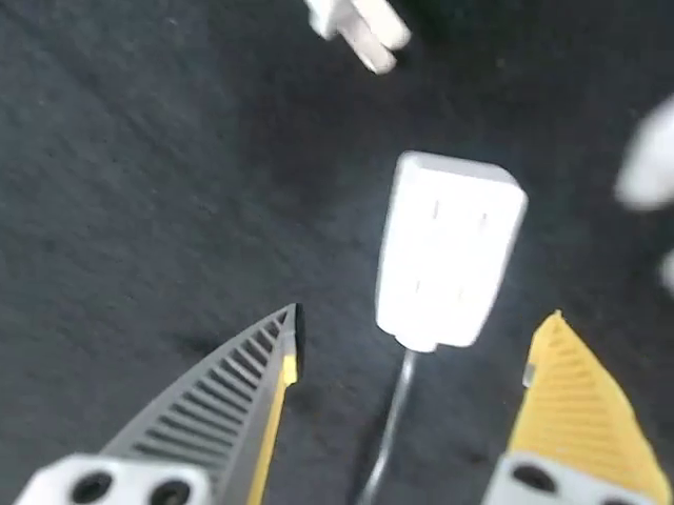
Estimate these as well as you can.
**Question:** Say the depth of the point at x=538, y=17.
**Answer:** Around 117 millimetres

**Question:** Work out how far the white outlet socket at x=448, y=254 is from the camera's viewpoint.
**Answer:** Around 120 millimetres

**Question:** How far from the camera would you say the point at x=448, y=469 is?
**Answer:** Around 175 millimetres

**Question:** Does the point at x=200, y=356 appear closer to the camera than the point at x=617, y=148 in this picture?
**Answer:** No

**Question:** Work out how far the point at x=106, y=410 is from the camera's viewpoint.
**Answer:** Around 183 millimetres

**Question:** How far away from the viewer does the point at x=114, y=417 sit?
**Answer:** Around 184 millimetres

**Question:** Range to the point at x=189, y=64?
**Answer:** Around 130 millimetres

